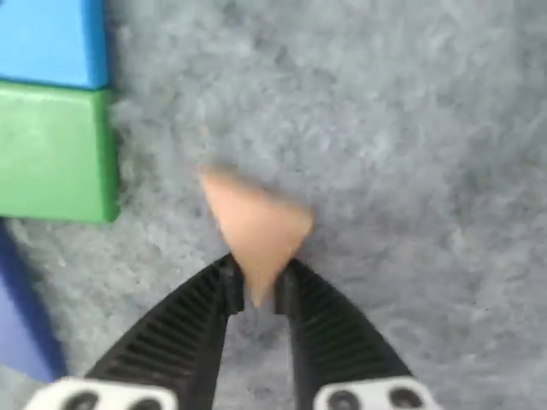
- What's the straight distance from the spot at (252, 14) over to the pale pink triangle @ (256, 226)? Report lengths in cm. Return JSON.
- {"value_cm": 5.1}
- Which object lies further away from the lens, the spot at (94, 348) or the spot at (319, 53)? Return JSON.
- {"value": "spot at (94, 348)"}
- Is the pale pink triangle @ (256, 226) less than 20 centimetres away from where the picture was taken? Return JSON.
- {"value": true}
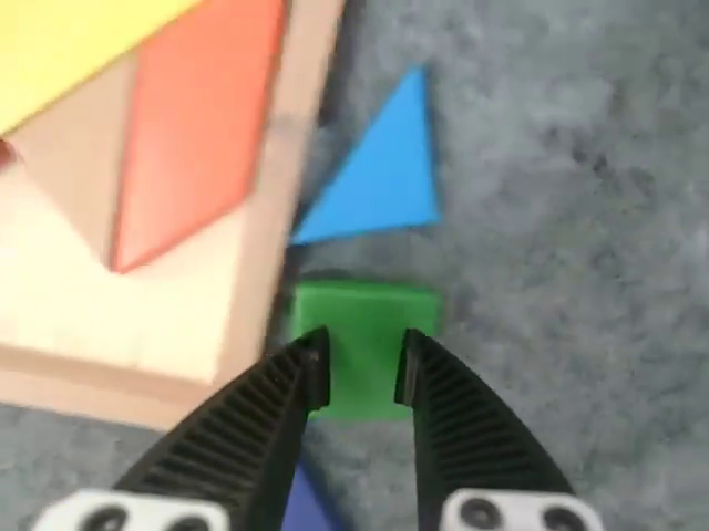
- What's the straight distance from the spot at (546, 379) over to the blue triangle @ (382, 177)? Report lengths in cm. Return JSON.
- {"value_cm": 7.2}
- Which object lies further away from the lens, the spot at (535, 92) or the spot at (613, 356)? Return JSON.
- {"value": "spot at (613, 356)"}
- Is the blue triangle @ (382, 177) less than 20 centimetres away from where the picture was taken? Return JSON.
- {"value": true}
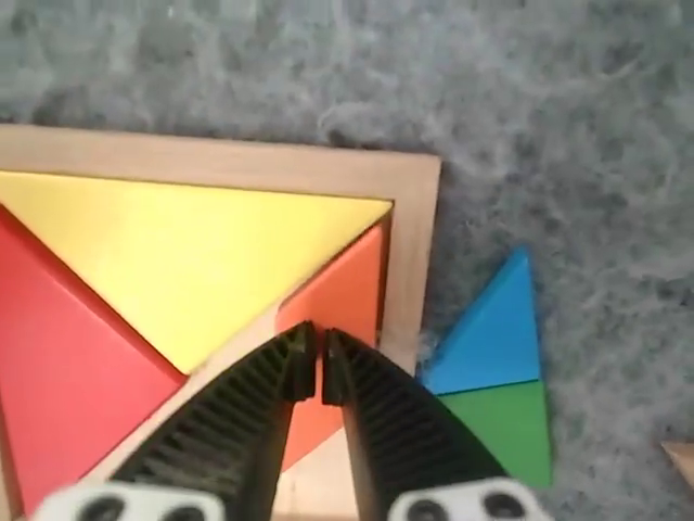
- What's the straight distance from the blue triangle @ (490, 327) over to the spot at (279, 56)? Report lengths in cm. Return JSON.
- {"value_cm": 8.2}
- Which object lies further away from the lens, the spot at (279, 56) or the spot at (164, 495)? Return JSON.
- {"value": "spot at (279, 56)"}
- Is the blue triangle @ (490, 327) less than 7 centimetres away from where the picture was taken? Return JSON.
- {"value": false}
